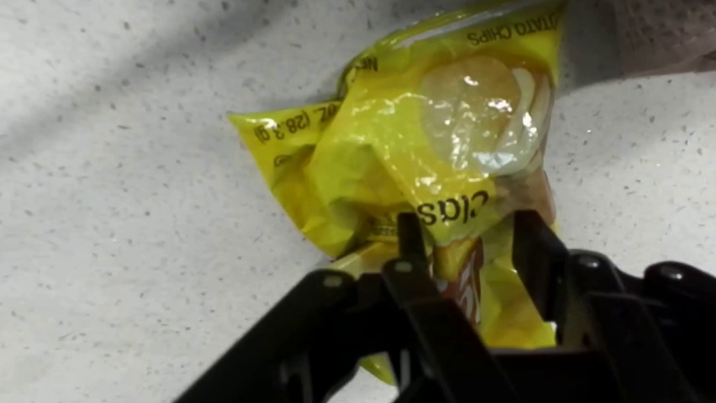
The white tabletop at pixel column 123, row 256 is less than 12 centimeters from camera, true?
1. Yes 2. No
2.
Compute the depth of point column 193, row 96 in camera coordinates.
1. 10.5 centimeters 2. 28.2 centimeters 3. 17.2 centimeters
3.
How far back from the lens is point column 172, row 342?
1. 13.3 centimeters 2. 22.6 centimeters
2.
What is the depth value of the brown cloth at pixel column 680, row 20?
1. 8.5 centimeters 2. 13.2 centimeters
2.
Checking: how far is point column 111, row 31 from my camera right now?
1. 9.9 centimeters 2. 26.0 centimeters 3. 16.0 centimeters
3.
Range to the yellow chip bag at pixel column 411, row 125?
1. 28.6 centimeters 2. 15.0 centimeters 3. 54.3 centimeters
2.
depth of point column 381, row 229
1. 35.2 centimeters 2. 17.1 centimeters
2.
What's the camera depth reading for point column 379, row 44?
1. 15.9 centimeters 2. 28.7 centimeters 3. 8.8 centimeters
1.
